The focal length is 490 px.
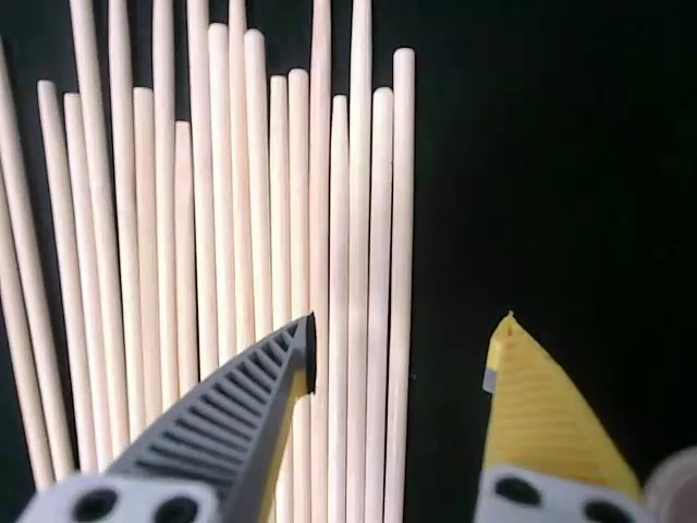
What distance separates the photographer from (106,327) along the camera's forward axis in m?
0.150

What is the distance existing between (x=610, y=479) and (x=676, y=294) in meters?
0.076

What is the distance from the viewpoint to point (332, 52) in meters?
0.135

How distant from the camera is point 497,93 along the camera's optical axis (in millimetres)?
129

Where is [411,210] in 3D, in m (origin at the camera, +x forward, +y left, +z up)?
(0.136, -0.020, 0.012)

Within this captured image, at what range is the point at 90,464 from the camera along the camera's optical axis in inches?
6.17

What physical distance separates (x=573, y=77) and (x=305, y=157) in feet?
0.237

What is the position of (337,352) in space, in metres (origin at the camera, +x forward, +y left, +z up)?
(0.141, 0.000, -0.028)

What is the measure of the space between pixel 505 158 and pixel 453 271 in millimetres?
33

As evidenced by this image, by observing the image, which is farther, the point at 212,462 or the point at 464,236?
the point at 464,236

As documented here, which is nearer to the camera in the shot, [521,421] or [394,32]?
[521,421]

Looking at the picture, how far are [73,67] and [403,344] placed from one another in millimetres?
124

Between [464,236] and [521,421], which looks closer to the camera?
[521,421]

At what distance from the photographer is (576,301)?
0.134m

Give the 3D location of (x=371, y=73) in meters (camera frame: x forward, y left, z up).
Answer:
(0.133, -0.009, 0.049)

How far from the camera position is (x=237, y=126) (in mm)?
139

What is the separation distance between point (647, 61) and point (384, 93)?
66mm

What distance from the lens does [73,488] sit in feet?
0.237

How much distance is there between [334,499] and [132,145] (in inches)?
4.70

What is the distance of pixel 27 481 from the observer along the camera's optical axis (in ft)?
0.534

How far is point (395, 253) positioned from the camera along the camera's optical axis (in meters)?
0.137
